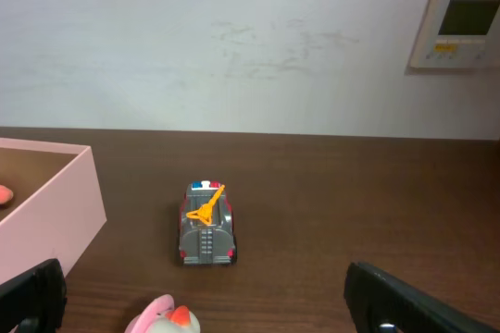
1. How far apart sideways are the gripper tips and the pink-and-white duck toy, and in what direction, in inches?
left 1.4
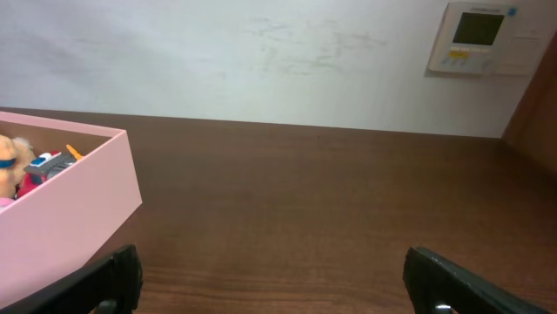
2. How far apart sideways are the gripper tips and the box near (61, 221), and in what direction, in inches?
left 7.4
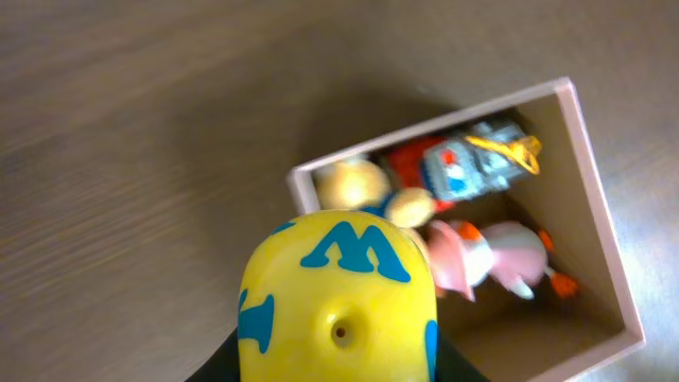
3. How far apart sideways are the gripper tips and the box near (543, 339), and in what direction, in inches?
right 6.4
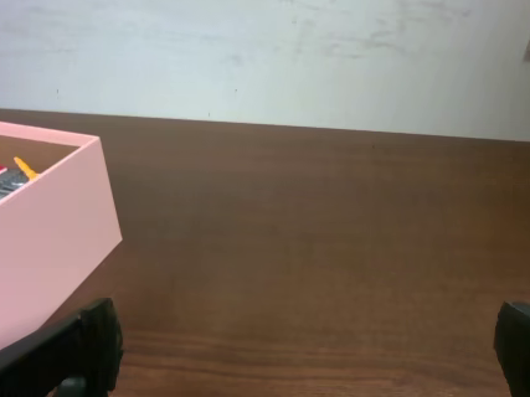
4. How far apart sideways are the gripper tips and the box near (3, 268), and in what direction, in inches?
left 7.4
